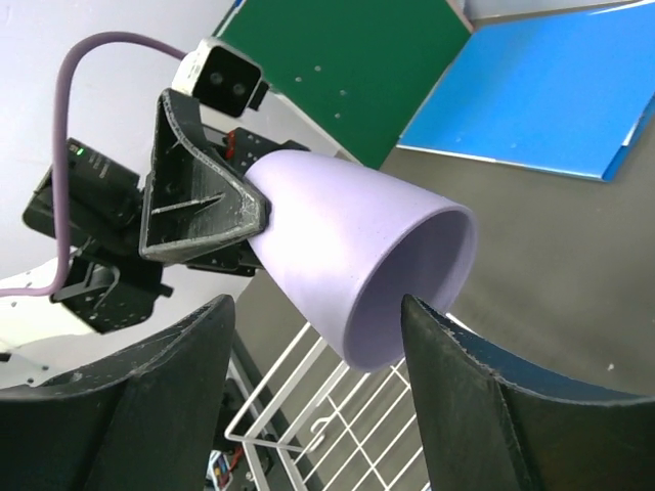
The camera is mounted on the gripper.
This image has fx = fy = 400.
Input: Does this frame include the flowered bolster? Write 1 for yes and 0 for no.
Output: 0
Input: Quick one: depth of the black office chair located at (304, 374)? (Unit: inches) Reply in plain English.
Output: I can't spot any black office chair.
Input: In this image, is the surface at (286, 278) over 3.2 inches away from the camera? Write 1 for yes and 0 for no.
Output: 1
Input: Find a blue folder and give the pixel.
Output: (553, 97)
Input: Distance of the lavender cup located at (348, 246) from the lens? (Unit: inches) Reply in plain English.
Output: The lavender cup located at (348, 246) sits about 5.3 inches away.
